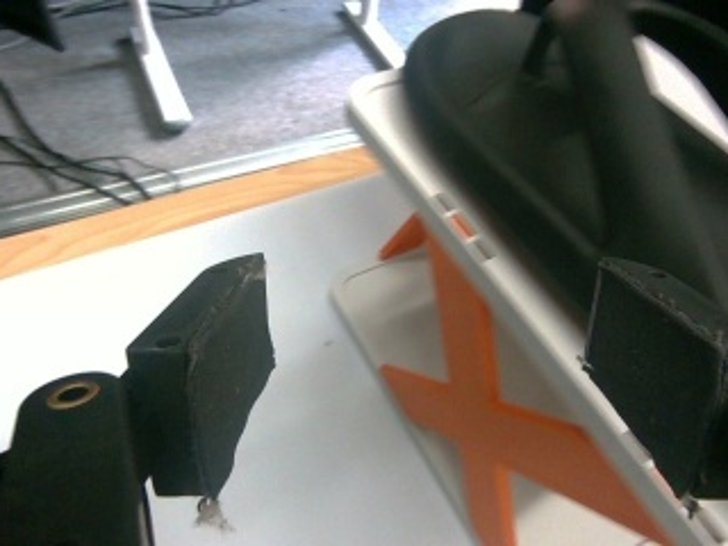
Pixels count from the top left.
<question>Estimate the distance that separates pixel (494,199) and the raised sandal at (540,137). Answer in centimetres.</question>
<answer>3.8 centimetres</answer>
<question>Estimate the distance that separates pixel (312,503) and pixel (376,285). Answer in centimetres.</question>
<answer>15.5 centimetres</answer>
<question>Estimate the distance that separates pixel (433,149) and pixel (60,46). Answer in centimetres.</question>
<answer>158.0 centimetres</answer>
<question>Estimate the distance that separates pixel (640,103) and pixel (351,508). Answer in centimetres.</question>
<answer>25.3 centimetres</answer>
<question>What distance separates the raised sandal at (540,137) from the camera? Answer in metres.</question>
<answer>0.192 metres</answer>
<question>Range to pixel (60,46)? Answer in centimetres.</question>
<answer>139.2 centimetres</answer>
